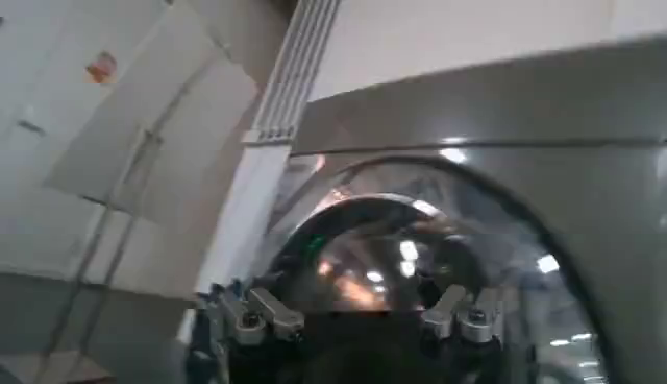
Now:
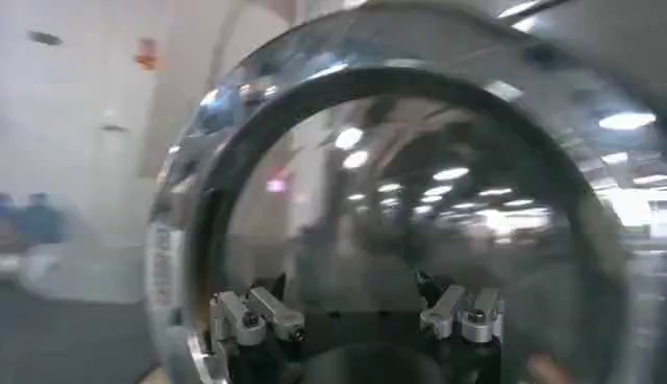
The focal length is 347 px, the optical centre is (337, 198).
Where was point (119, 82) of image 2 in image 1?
[60, 87]
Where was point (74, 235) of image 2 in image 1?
out of view
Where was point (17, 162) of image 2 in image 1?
out of view
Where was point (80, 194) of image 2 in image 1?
out of view
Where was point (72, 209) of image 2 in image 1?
out of view
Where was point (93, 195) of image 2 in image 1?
out of view
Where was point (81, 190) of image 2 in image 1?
out of view
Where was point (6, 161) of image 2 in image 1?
out of view
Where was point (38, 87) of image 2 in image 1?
out of view
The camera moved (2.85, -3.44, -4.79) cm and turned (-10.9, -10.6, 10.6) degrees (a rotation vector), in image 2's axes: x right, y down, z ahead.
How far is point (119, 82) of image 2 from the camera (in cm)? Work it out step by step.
Same point in image 1: (60, 87)
Lens distortion: small
With the camera's turn undone = (60, 87) rotated by (10.9, 10.6, -10.6) degrees = (119, 74)
Shift in y = 74 - 82 = -8 px, too small to triangulate
Depth ≈ 252.7 cm
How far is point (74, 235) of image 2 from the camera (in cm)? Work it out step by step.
Same point in image 1: out of view, so can't triangulate
Depth ≈ 241.9 cm
